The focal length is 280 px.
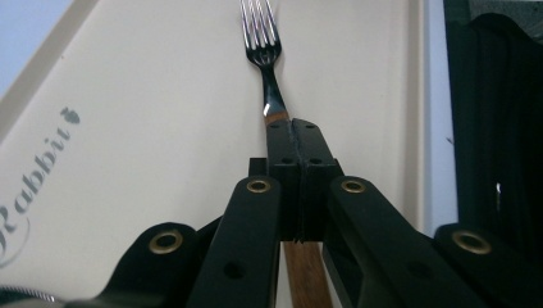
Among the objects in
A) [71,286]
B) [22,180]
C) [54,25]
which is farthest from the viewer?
[54,25]

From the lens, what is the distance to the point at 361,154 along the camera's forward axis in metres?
0.145

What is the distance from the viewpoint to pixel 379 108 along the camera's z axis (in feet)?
0.511

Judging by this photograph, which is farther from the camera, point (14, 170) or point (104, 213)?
point (14, 170)

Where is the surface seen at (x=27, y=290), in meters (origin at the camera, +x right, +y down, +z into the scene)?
(-0.124, 0.069, 0.141)

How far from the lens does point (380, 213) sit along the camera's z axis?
0.065 m

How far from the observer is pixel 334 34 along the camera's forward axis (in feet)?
0.607

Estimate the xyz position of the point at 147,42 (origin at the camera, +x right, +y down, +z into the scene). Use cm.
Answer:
(-9.4, -8.4, 21.0)

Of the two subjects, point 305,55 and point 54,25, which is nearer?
point 305,55

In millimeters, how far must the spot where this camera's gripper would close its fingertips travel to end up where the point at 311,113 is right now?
57

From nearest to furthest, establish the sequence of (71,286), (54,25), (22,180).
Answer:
(71,286), (22,180), (54,25)

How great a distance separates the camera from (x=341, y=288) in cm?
7.0

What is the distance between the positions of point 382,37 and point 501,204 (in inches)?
4.53

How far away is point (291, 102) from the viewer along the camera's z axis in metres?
0.167

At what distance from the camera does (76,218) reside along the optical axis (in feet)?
0.508

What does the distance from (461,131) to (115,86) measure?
0.218 meters

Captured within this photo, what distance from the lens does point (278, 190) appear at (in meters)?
0.074

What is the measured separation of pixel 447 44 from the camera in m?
0.169

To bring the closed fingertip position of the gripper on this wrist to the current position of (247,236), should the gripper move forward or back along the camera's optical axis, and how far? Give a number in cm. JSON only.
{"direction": "back", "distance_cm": 5.3}

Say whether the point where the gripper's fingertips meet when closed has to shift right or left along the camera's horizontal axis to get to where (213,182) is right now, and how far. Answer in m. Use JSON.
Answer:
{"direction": "left", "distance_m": 0.042}

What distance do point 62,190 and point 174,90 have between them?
3.56 inches

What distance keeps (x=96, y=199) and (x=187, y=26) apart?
5.49 inches

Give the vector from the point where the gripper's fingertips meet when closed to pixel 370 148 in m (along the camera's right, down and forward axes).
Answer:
(0.042, -0.005, 0.035)

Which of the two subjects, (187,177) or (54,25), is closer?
(187,177)

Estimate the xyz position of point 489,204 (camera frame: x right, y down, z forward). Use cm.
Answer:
(10.2, 2.3, 12.8)

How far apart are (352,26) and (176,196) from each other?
0.156 m

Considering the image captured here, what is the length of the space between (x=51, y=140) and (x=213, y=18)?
141 millimetres
